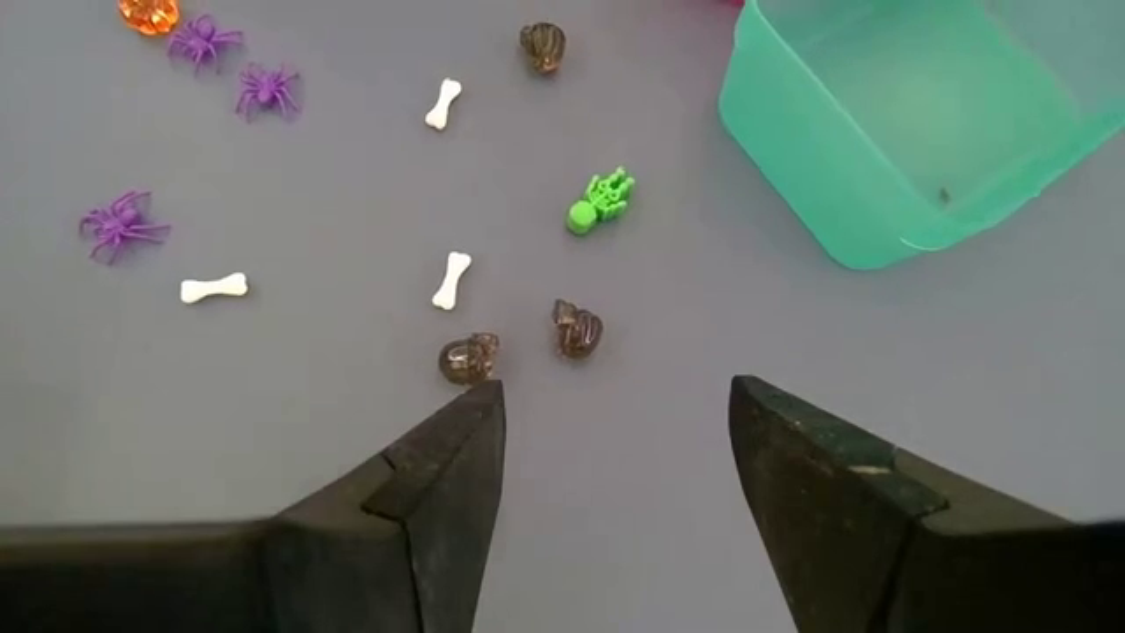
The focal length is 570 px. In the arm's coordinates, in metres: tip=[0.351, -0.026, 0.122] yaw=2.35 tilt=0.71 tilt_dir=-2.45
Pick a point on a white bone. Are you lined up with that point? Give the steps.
White bone: pixel (459, 261)
Spot straight below the gripper: (565, 470)
Error right in the image ≈ -0.045 m
Error up in the image ≈ 0.084 m
Image right, in the arm's axes = (cos(yaw), sin(yaw)) = (cos(2.35), sin(2.35)) = (-0.703, 0.711)
Image up, in the arm's axes = (-sin(yaw), cos(yaw)) = (-0.711, -0.703)
Move = error right × image right + error up × image up = -0.045 × (-0.703, 0.711) + 0.084 × (-0.711, -0.703) = (-0.028, -0.091) m
Goal = tip + move = (0.351, -0.026) + (-0.028, -0.091) = (0.323, -0.117) m
Distance to move = √((-0.028)² + (-0.091)²) = 0.095 m
Lined up (within 0.02 m)? 0.095 ≥ 0.02, so no
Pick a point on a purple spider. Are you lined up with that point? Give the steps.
Purple spider: pixel (115, 222)
Spot straight below the gripper: (565, 470)
Error right in the image ≈ -0.189 m
Error up in the image ≈ 0.098 m
Image right, in the arm's axes = (cos(yaw), sin(yaw)) = (cos(2.35), sin(2.35)) = (-0.703, 0.711)
Image up, in the arm's axes = (-sin(yaw), cos(yaw)) = (-0.711, -0.703)
Move = error right × image right + error up × image up = -0.189 × (-0.703, 0.711) + 0.098 × (-0.711, -0.703) = (0.063, -0.203) m
Goal = tip + move = (0.351, -0.026) + (0.063, -0.203) = (0.414, -0.229) m
Distance to move = √(0.063² + (-0.203)²) = 0.213 m
Lined up (within 0.02 m)? 0.213 ≥ 0.02, so no
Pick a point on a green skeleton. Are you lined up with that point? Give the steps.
Green skeleton: pixel (603, 203)
Spot straight below the gripper: (565, 470)
Error right in the image ≈ 0.015 m
Error up in the image ≈ 0.110 m
Image right, in the arm's axes = (cos(yaw), sin(yaw)) = (cos(2.35), sin(2.35)) = (-0.703, 0.711)
Image up, in the arm's axes = (-sin(yaw), cos(yaw)) = (-0.711, -0.703)
Move = error right × image right + error up × image up = 0.015 × (-0.703, 0.711) + 0.110 × (-0.711, -0.703) = (-0.089, -0.067) m
Goal = tip + move = (0.351, -0.026) + (-0.089, -0.067) = (0.262, -0.093) m
Distance to move = √((-0.089)² + (-0.067)²) = 0.111 m
Lined up (within 0.02 m)? 0.111 ≥ 0.02, so no
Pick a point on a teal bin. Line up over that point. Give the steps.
Teal bin: pixel (911, 108)
Spot straight below the gripper: (565, 470)
Error right in the image ≈ 0.174 m
Error up in the image ≈ 0.176 m
Image right, in the arm's axes = (cos(yaw), sin(yaw)) = (cos(2.35), sin(2.35)) = (-0.703, 0.711)
Image up, in the arm's axes = (-sin(yaw), cos(yaw)) = (-0.711, -0.703)
Move = error right × image right + error up × image up = 0.174 × (-0.703, 0.711) + 0.176 × (-0.711, -0.703) = (-0.247, 0.000) m
Goal = tip + move = (0.351, -0.026) + (-0.247, 0.000) = (0.104, -0.026) m
Distance to move = √((-0.247)² + 0.000²) = 0.247 m
Lined up to begin with (within 0.02 m)? 0.247 ≥ 0.02, so no
